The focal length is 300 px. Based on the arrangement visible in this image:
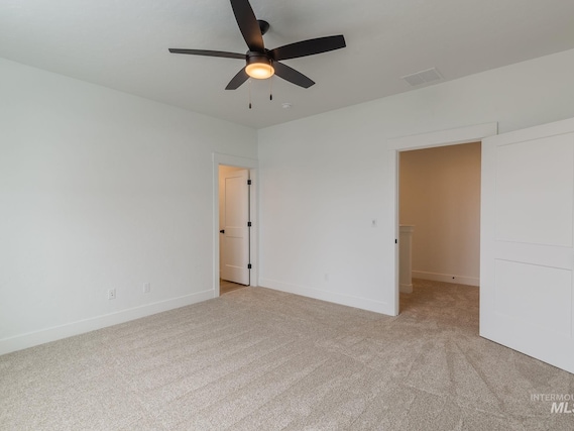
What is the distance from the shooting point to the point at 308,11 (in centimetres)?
217

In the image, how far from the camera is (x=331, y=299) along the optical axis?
14.5 feet

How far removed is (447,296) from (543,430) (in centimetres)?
302

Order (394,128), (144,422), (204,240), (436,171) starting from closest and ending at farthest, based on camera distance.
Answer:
1. (144,422)
2. (394,128)
3. (204,240)
4. (436,171)

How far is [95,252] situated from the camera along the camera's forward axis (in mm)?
3391

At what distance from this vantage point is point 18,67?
288cm

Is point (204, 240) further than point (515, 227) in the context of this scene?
Yes

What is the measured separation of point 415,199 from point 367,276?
9.32 feet

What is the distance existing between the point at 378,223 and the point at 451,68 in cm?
190

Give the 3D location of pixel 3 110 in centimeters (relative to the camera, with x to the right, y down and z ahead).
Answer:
(-271, -100, 280)

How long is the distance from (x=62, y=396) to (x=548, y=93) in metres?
4.87

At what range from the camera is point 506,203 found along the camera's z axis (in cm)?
292

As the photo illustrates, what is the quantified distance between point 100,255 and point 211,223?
1557mm

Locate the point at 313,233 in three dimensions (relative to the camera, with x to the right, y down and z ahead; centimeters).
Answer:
(41, 29, 465)

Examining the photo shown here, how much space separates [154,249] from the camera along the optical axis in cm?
392

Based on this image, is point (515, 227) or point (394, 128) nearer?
point (515, 227)

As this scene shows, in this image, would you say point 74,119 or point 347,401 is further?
point 74,119

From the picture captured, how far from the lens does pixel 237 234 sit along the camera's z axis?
5.54 m

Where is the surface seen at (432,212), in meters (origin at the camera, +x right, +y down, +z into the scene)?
(2.88, -0.06, 5.93)

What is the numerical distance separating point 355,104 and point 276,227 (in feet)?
7.56

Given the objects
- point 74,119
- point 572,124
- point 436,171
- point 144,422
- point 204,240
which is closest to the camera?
point 144,422

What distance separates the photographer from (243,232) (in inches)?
214

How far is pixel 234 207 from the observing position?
18.3 feet
